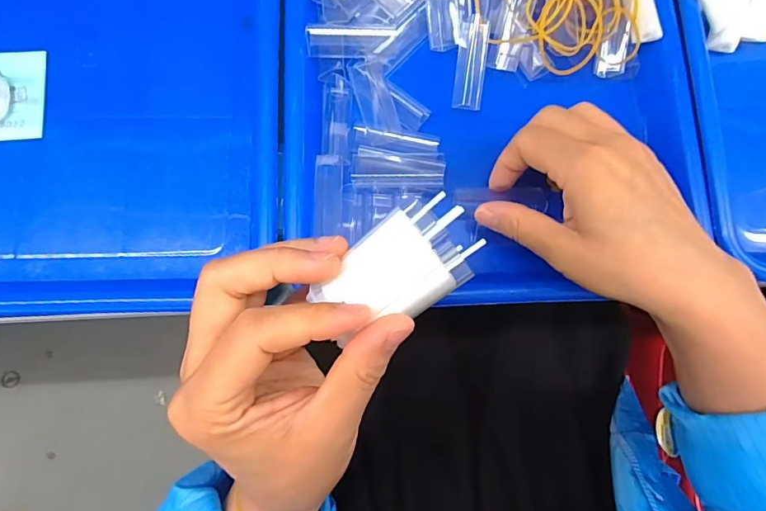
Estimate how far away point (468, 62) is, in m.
0.29
